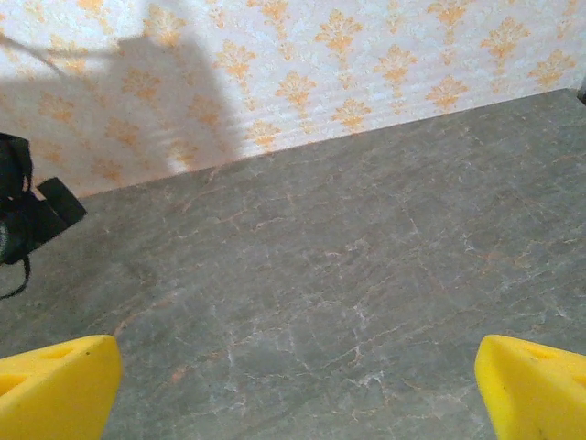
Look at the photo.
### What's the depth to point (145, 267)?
approximately 19.7 in

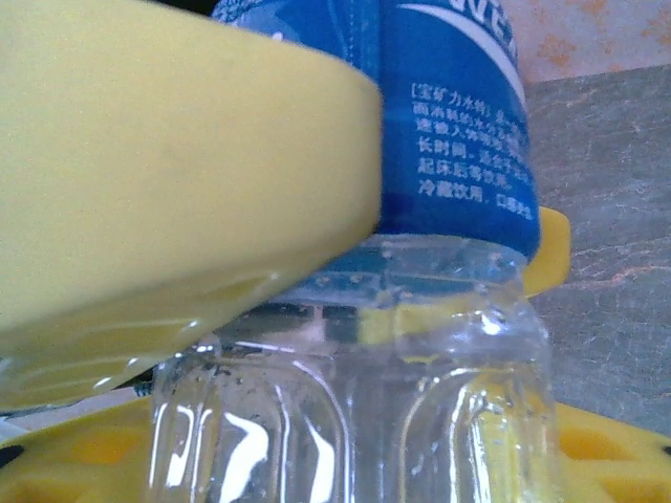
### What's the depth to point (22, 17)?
approximately 1.3 in

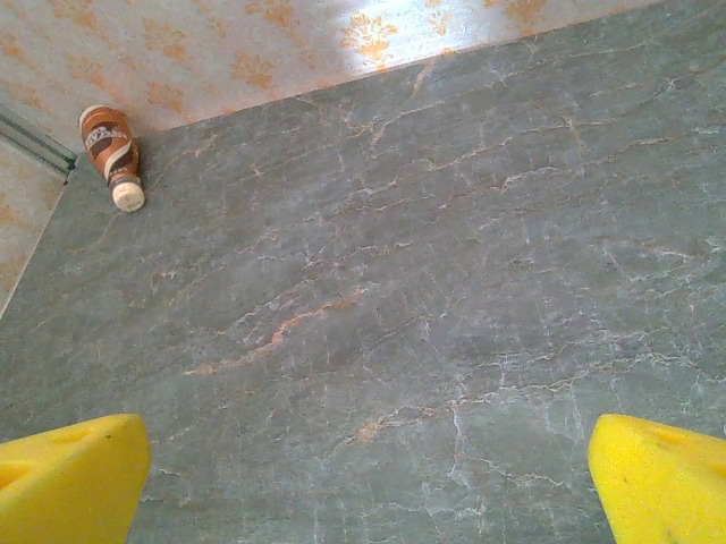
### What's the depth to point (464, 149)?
approximately 14.3 in

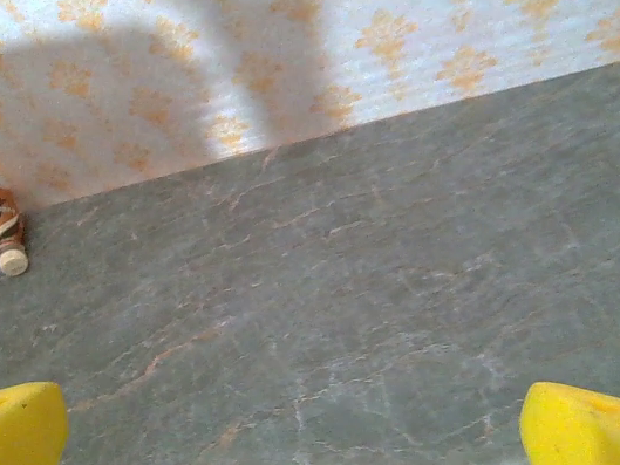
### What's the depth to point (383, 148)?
approximately 20.0 in

